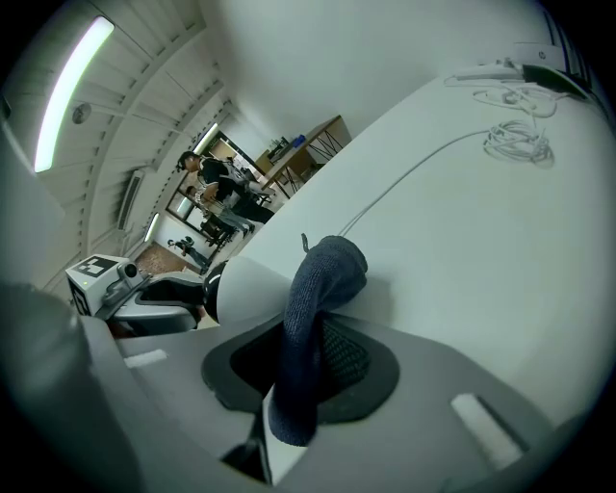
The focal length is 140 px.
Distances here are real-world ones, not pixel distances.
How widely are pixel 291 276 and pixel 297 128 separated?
234.1cm

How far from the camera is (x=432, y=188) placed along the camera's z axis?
131mm

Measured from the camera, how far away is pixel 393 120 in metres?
0.279

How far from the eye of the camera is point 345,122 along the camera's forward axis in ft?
3.538

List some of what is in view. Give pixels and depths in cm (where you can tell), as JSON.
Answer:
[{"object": "counter", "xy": [481, 240]}, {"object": "cloth", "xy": [328, 271], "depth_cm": 10.5}]

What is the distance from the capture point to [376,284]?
0.415ft

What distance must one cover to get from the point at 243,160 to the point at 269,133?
133.4 cm

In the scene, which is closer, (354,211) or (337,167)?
(354,211)

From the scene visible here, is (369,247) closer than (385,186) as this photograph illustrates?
Yes

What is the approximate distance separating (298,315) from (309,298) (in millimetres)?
13

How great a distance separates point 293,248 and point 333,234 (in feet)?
0.275

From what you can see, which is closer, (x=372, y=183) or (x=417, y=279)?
(x=417, y=279)

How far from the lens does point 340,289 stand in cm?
11.7

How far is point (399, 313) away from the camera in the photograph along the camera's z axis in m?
0.099

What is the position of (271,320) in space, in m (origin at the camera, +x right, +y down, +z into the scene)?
(-0.022, 0.049, 0.086)

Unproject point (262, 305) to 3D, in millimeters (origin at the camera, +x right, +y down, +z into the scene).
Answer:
(-36, 51, 111)

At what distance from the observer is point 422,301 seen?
0.092 metres

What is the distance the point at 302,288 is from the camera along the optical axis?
96 millimetres
